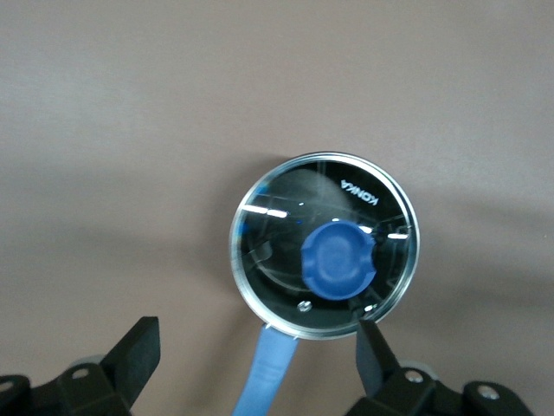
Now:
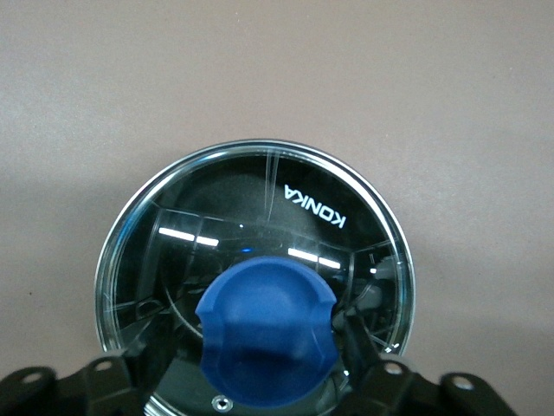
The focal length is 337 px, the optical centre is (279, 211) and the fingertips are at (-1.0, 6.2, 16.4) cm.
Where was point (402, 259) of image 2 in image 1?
[411, 225]
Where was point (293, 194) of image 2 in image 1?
[347, 185]
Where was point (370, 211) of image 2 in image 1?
[392, 196]
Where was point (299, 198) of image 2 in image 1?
[350, 188]
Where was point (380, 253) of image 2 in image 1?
[396, 223]
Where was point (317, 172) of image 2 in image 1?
[361, 172]
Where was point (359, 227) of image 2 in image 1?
[385, 205]
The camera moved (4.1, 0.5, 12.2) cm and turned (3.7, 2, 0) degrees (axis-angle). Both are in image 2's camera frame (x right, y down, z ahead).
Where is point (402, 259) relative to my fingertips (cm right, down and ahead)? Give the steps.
Match in image 1: (411, 225)
Lens distortion: small, but the point shifts too little to triangulate reliably
Depth by eye: about 18.0 cm
Right of the camera = (x - centre x) * depth / focal length = (402 - 279) * 18.0 / 337 = 6.6 cm
Down from the camera = (y - centre y) * depth / focal length = (259 - 211) * 18.0 / 337 = 2.6 cm
Offset = (right, down, depth) - fingertips = (6.6, 2.6, 18.0) - (-1.0, 6.2, 16.4) = (7.6, -3.6, 1.6) cm
Would closing now pinch that exact spot? no
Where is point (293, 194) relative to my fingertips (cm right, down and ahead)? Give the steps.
Match in image 1: (347, 185)
Lens distortion: small
With the camera's turn undone = (347, 185) rotated by (-3.7, -2, 0) degrees = (335, 207)
Disparity in x = 335 - 293 = 42 px
Pixels from centre = 335 - 279 = 56 px
Depth = (focal length * move right - pixels from centre * move ahead) / disparity = (337 * 4.1 - 56 * 12.2) / 42 = (1381.7 - 683.2) / 42 = 698.5 / 42 = 16.6 cm
Right of the camera = (x - centre x) * depth / focal length = (293 - 279) * 16.6 / 337 = 0.7 cm
Down from the camera = (y - centre y) * depth / focal length = (194 - 211) * 16.6 / 337 = -0.8 cm
Offset = (right, down, depth) - fingertips = (0.7, -0.8, 16.6) - (-1.0, 6.2, 16.4) = (1.7, -7.0, 0.2) cm
Would closing now pinch that exact spot? no
